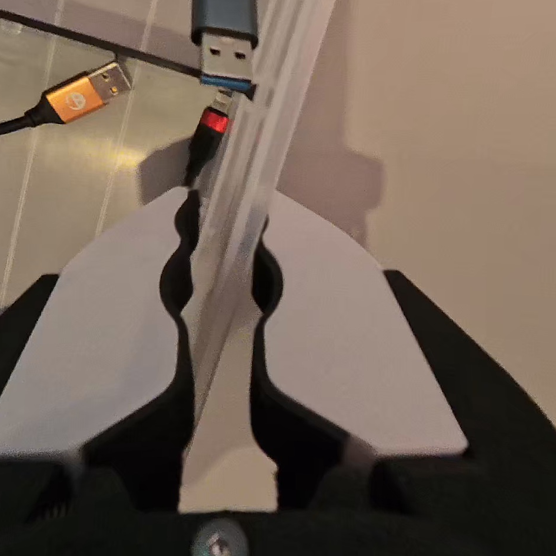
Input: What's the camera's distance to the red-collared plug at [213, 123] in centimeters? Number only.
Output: 17.2
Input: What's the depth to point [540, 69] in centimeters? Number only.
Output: 18.3
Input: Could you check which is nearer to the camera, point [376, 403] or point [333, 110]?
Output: point [376, 403]
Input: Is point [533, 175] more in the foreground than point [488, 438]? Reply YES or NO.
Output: NO
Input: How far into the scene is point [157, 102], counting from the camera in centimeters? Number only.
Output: 17.6
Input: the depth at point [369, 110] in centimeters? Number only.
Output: 18.4
